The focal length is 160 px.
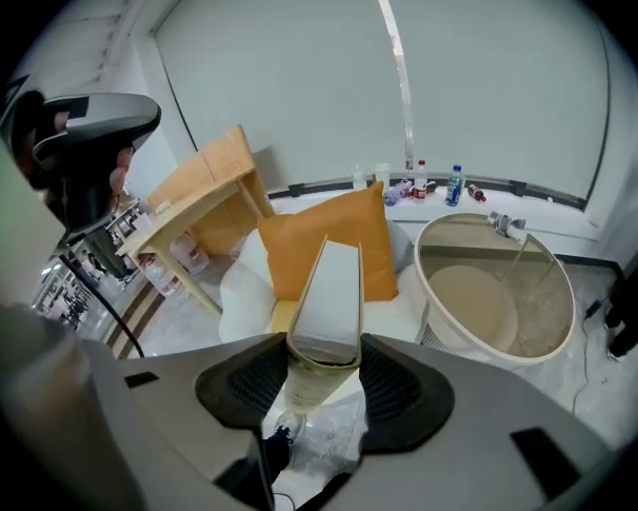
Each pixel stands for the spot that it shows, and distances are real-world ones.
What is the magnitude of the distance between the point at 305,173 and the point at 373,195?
31.50 inches

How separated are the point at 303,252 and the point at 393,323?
0.381 metres

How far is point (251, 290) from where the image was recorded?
0.687 metres

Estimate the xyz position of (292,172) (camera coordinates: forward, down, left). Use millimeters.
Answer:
(1100, -620, 201)

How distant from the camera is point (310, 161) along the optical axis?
1.007 metres

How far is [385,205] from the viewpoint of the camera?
2.719 feet

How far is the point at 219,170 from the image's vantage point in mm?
942

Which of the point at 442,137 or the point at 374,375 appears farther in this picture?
the point at 442,137

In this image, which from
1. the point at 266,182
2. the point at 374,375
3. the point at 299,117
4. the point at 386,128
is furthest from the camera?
the point at 266,182

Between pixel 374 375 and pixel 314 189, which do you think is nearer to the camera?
pixel 374 375

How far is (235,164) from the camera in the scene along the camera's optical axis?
89.8cm

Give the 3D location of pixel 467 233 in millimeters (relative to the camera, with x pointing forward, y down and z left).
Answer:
(567, -106, -687)

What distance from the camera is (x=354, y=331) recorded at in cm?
9.4

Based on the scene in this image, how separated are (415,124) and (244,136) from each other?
0.994 m

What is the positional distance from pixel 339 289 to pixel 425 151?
1.075 m

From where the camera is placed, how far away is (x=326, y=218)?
49.6 cm

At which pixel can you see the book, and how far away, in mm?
[329,295], 106 mm

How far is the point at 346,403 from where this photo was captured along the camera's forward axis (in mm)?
402
